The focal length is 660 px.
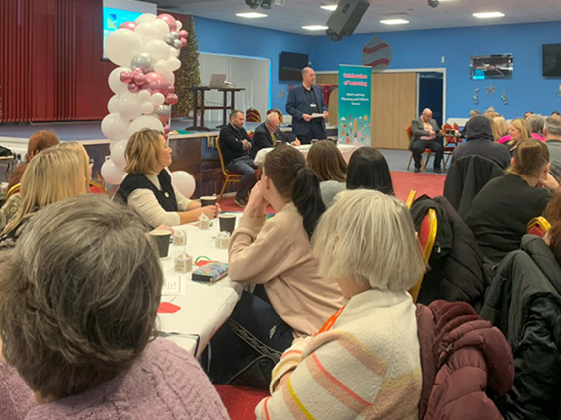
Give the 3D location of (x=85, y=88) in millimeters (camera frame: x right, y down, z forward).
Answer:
(-3849, -2408, 13100)

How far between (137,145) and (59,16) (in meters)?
9.77

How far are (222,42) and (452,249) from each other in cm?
1401

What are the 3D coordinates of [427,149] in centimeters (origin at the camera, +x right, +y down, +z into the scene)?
(300, -124, 1339)

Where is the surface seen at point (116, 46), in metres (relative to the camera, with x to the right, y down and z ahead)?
(-1.57, -1.56, 6.33)

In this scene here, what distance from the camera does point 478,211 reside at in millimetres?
3479

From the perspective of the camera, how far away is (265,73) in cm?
1722

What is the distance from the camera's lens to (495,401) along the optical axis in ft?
5.91

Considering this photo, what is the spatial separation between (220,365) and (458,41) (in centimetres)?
1517

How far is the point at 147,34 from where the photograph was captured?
6513mm

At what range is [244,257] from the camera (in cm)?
253

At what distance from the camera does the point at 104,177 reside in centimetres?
651

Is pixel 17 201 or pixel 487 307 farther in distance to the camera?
pixel 17 201

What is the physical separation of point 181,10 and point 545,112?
8695 mm

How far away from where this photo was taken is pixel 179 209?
424cm

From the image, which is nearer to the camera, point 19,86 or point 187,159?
point 187,159

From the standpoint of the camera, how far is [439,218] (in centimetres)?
270

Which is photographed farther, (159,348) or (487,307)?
(487,307)

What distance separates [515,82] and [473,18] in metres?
2.01

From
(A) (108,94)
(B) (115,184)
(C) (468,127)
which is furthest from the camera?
(A) (108,94)

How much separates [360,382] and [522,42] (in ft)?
51.3

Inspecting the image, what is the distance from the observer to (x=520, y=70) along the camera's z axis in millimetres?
15480

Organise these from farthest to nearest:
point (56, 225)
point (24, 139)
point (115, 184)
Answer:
point (24, 139), point (115, 184), point (56, 225)
